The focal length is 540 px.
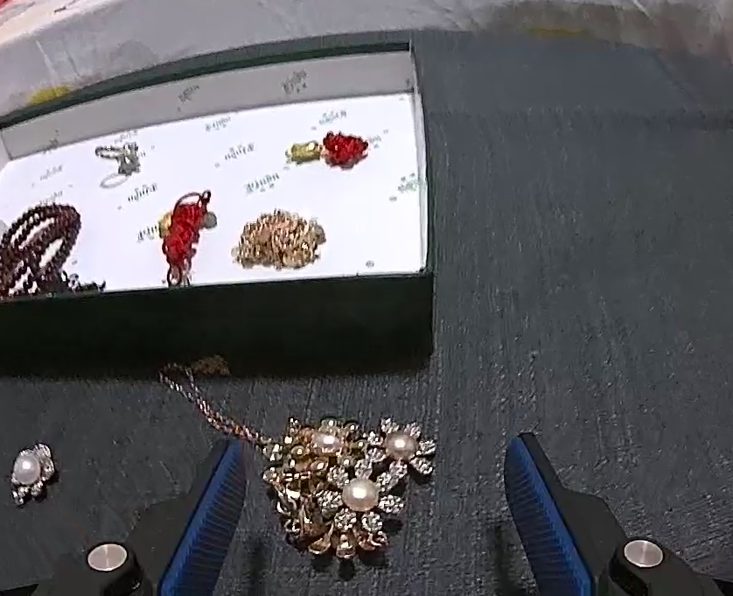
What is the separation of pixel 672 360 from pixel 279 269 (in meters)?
0.153

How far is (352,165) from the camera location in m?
0.264

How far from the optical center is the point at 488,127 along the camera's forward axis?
28.2 centimetres

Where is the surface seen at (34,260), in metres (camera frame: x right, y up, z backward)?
(-0.167, 0.020, -0.233)

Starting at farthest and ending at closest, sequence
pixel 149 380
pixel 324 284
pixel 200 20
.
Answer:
1. pixel 200 20
2. pixel 149 380
3. pixel 324 284

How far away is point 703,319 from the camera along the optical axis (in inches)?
6.80

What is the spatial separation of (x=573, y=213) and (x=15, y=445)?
251 millimetres

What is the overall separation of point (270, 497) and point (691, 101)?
363mm

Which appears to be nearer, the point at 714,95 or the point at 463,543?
the point at 463,543

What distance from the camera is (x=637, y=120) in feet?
0.911

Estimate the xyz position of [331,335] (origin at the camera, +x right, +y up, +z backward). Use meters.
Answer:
(-0.012, -0.012, -0.174)

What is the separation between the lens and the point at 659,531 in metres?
0.123

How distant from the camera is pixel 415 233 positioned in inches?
8.70

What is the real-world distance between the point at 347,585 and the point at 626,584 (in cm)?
8.4

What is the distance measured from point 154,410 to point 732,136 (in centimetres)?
33.9

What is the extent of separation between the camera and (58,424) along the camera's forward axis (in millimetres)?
173

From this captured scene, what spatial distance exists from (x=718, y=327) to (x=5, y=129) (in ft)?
1.551

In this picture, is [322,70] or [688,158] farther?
[322,70]

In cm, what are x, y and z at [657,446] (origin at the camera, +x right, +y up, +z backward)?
(8.9, -4.5, -14.2)

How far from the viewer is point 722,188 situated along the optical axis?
0.743 feet

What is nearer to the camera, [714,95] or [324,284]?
[324,284]

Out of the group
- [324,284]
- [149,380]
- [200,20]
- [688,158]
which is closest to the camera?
[324,284]

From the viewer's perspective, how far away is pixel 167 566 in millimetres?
70
